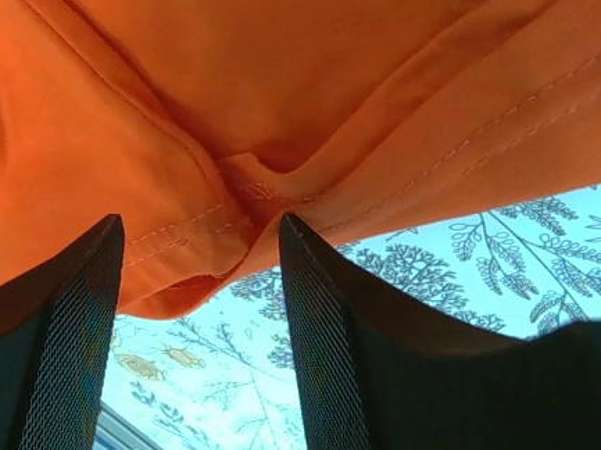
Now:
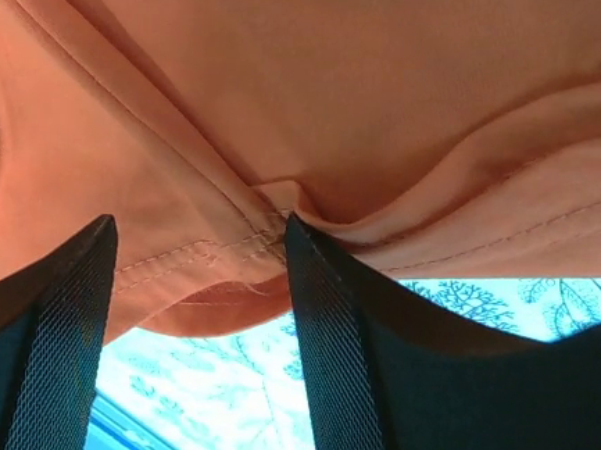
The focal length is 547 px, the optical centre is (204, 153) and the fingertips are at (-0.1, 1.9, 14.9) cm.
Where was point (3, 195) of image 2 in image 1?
[7, 188]
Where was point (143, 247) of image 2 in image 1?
[130, 232]
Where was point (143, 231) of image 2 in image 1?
[130, 215]
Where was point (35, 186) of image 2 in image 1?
[34, 178]
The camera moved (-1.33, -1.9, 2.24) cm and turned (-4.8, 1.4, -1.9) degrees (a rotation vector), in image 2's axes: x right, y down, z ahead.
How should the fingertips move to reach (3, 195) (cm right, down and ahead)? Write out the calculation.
In image 1: (7, 188)
Lens distortion: small
With the camera's turn undone = (7, 188) rotated by (4.8, -1.4, 1.9) degrees = (-8, 135)
Disparity in y = 135 - 195 = -60 px
Pixels from centre = 135 - 153 = -18 px
Depth = (focal length * move down - pixels from centre * move ahead) / disparity = (547 * (-1.9) - (-18) * 2.24) / (-60) = (-1039.3 - (-40.32)) / (-60) = -998.98 / (-60) = 16.6 cm
Right of the camera = (x - centre x) * depth / focal length = (3 - 204) * 16.6 / 547 = -6.1 cm
Down from the camera = (y - centre y) * depth / focal length = (195 - 153) * 16.6 / 547 = 1.3 cm
From the fingertips = (right, down, depth) - fingertips = (-6.1, 1.3, 16.6) - (-0.1, 1.9, 14.9) = (-6.0, -0.6, 1.7) cm
If I closed now, would that point be between the fingertips? no
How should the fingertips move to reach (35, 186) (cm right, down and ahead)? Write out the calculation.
In image 1: (34, 178)
Lens distortion: small
With the camera's turn undone = (34, 178) rotated by (4.8, -1.4, 1.9) degrees = (19, 126)
Disparity in y = 126 - 186 = -60 px
Pixels from centre = 126 - 153 = -27 px
Depth = (focal length * move down - pixels from centre * move ahead) / disparity = (547 * (-1.9) - (-27) * 2.24) / (-60) = (-1039.3 - (-60.48)) / (-60) = -978.82 / (-60) = 16.3 cm
Right of the camera = (x - centre x) * depth / focal length = (35 - 204) * 16.3 / 547 = -5.0 cm
Down from the camera = (y - centre y) * depth / focal length = (186 - 153) * 16.3 / 547 = 1.0 cm
From the fingertips = (right, down, depth) - fingertips = (-5.0, 1.0, 16.3) - (-0.1, 1.9, 14.9) = (-4.9, -0.9, 1.4) cm
If I closed now, would that point be between the fingertips? no
